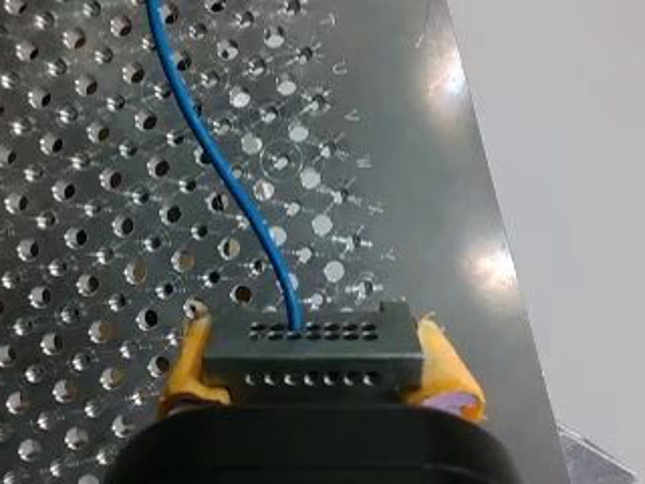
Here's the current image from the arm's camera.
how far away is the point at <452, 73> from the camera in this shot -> 255 mm.
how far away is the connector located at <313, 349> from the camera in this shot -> 109 mm.
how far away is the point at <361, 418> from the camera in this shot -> 81 mm.
